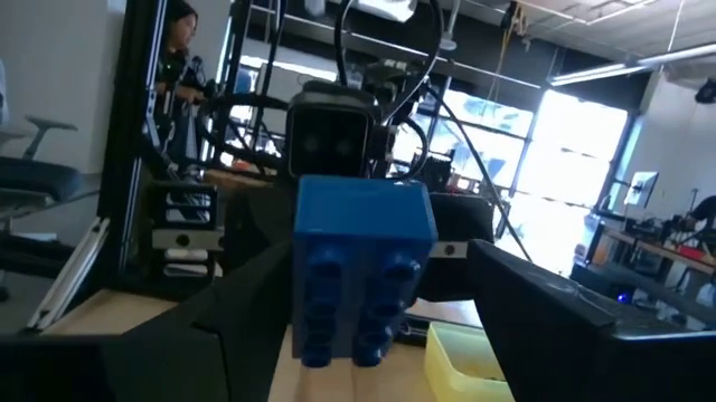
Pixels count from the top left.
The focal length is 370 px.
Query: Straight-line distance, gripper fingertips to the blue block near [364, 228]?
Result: 2.7 centimeters
